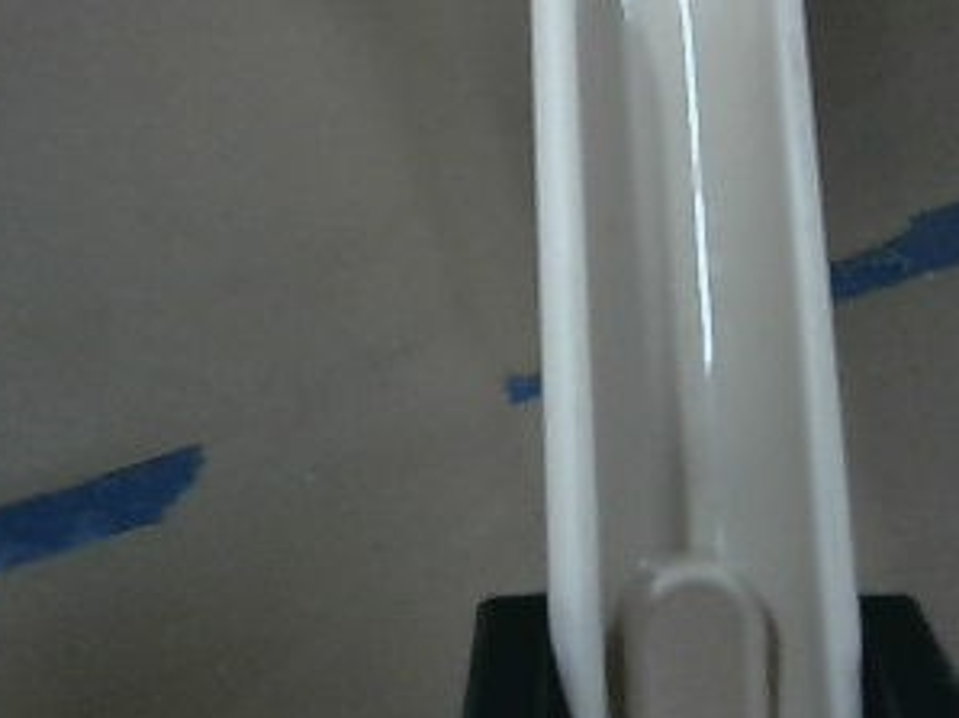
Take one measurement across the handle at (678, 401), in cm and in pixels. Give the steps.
Physical span ~ 3.0 cm
Edge pixels: (546, 410), (835, 392)
Span in the image = sqrt((835 - 546)**2 + (410 - 392)**2) = 290 px
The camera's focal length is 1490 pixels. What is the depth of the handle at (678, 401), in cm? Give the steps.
Distance from the camera = focal length * physical span / span in the image = 1490 * 3.0 / 290 = 15.4 cm
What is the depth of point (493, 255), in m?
0.25
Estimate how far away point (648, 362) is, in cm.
16.7
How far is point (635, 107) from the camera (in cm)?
17.6
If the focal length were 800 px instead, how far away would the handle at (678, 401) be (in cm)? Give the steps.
Distance from the camera = focal length * physical span / span in the image = 800 * 3.0 / 290 = 8.3 cm
